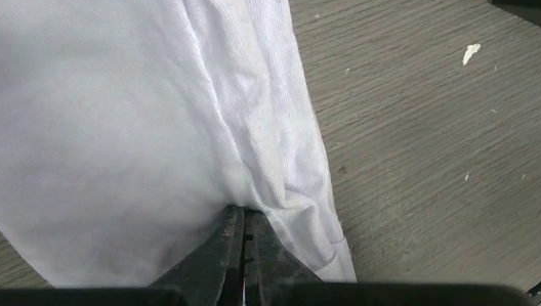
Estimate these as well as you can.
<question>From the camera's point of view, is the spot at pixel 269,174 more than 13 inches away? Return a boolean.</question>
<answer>False</answer>
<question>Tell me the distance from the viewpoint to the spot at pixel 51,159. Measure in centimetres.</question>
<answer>11.5 centimetres.</answer>
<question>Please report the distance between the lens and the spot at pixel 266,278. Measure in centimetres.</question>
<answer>8.4 centimetres.</answer>
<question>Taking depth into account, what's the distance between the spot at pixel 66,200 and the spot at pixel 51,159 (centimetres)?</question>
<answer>1.3 centimetres.</answer>
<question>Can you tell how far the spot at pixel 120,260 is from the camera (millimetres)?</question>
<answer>137 millimetres.</answer>
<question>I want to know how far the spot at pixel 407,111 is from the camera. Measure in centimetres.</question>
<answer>17.7 centimetres.</answer>
